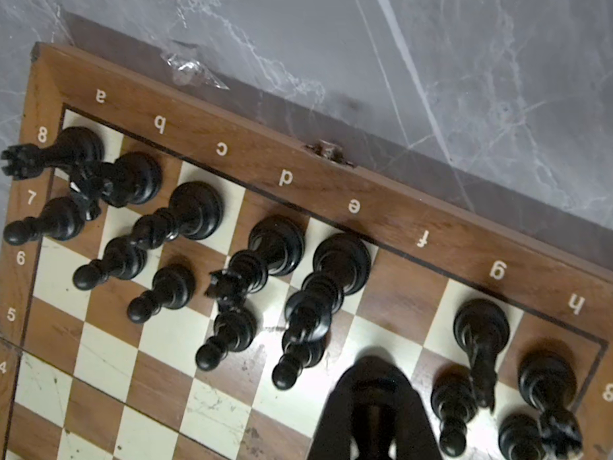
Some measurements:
Q1. Estimate depth: the point at x=240, y=164. Use cm. Just the number.
A1. 16.1

Q2. Has the point at x=266, y=247 got more than 9 cm of space between it and the camera? Answer yes or no.
A2. yes

Q3. How far apart, point to point, are the point at x=240, y=164 and the point at x=189, y=80 in cm? Just the number.
A3. 3.9

Q4. camera to the point at x=343, y=147 distance pls
Use cm. Just the number.
A4. 16.2

